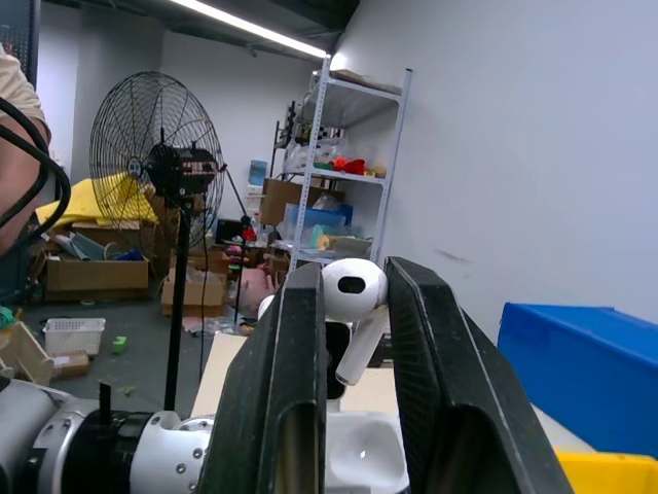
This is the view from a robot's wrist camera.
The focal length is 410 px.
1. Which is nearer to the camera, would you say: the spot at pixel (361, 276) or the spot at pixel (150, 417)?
the spot at pixel (361, 276)
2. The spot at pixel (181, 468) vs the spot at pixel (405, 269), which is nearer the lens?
the spot at pixel (405, 269)
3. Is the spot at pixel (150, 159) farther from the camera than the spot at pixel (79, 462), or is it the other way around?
the spot at pixel (150, 159)
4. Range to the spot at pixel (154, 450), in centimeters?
approx. 23.7 centimeters
